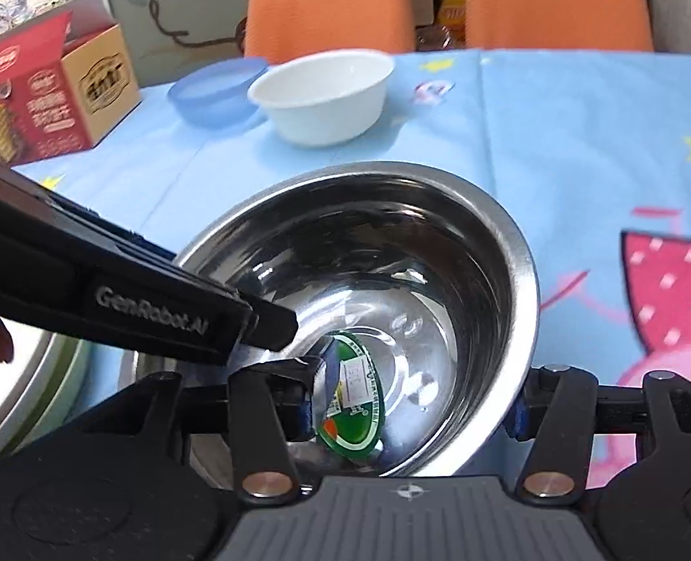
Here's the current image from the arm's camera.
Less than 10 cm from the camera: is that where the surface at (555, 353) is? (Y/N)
N
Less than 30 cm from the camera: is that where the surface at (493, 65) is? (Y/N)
N
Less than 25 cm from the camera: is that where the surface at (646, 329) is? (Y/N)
Y
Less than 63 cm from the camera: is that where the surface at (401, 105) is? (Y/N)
Y
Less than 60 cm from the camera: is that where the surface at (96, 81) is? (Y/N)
Y
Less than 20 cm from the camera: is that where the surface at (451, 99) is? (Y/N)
N
